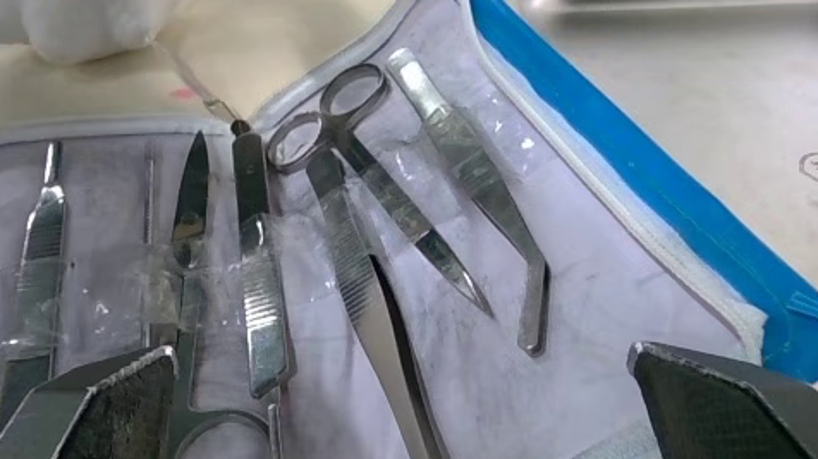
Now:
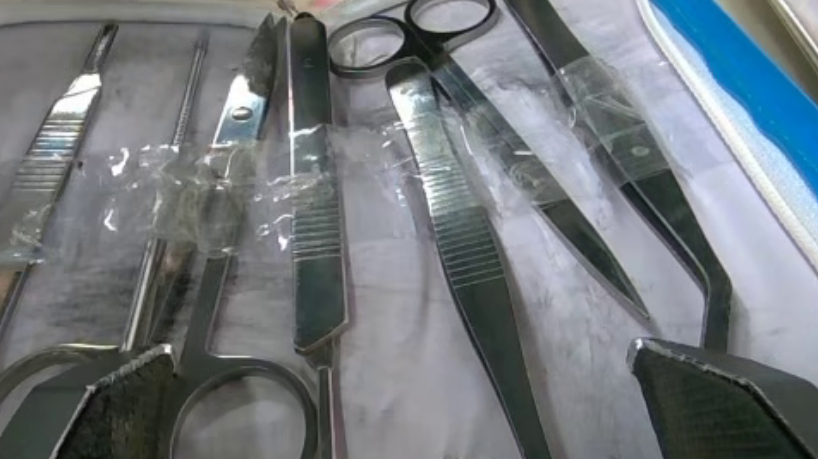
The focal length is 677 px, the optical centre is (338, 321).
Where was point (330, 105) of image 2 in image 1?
[267, 197]
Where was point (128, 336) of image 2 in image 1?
hidden
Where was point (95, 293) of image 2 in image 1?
hidden
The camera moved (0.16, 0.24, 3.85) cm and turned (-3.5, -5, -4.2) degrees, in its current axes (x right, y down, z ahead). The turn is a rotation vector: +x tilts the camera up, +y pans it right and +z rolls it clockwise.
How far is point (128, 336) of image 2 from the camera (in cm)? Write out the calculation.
Match in image 1: hidden, so can't triangulate
Depth ~ 10.9 cm
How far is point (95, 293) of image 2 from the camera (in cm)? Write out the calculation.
Match in image 1: hidden, so can't triangulate
Depth ~ 11.5 cm
